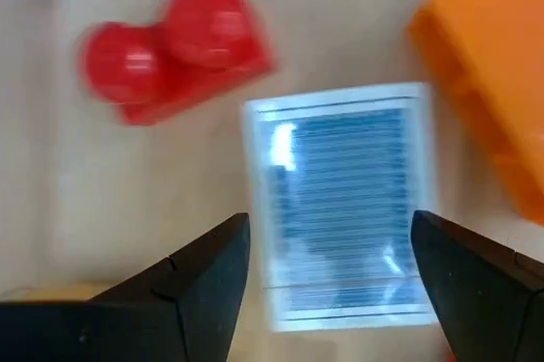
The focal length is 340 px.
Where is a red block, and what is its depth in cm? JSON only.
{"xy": [174, 61], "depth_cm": 11.6}
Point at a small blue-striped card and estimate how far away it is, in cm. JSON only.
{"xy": [340, 200], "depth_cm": 12.6}
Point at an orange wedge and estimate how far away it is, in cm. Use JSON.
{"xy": [526, 113], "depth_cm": 10.6}
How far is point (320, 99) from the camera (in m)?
0.123
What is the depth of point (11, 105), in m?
0.152
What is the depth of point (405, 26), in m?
0.136
